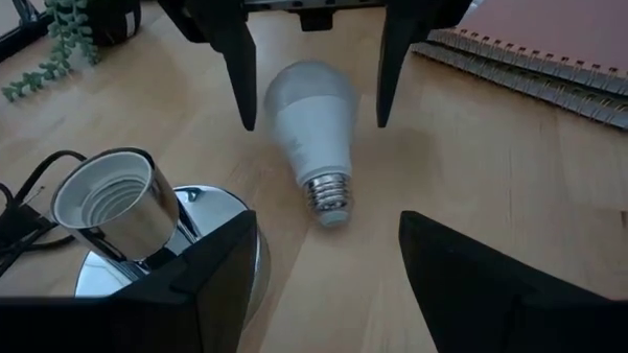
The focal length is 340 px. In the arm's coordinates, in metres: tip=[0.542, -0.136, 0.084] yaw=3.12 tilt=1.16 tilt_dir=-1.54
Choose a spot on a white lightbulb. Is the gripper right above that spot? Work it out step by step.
White lightbulb: at (308, 79)
Going straight down, the gripper lands at: (333, 314)
Error right in the image ≈ -0.004 m
Error up in the image ≈ 0.106 m
Image right, in the arm's axes = (cos(yaw), sin(yaw)) = (cos(3.12), sin(3.12)) = (-1.000, 0.022)
Image up, in the arm's axes = (-sin(yaw), cos(yaw)) = (-0.022, -1.000)
Move = error right · image right + error up · image up = -0.004 · (-1.000, 0.022) + 0.106 · (-0.022, -1.000) = (0.002, -0.106) m
New position = tip + move = (0.542, -0.136) + (0.002, -0.106) = (0.544, -0.242) m
Distance to move = √(0.002² + (-0.106)²) = 0.106 m
Lined up (within 0.02 m)? 0.106 ≥ 0.02, so no
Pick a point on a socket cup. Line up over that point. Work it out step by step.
Socket cup: at (99, 210)
Going straight down, the gripper lands at: (333, 314)
Error right in the image ≈ -0.087 m
Error up in the image ≈ 0.016 m
Image right, in the arm's axes = (cos(yaw), sin(yaw)) = (cos(3.12), sin(3.12)) = (-1.000, 0.022)
Image up, in the arm's axes = (-sin(yaw), cos(yaw)) = (-0.022, -1.000)
Move = error right · image right + error up · image up = -0.087 · (-1.000, 0.022) + 0.016 · (-0.022, -1.000) = (0.087, -0.018) m
New position = tip + move = (0.542, -0.136) + (0.087, -0.018) = (0.629, -0.154) m
Distance to move = √(0.087² + (-0.018)²) = 0.089 m
Lined up before the move (within 0.02 m)? 0.089 ≥ 0.02, so no
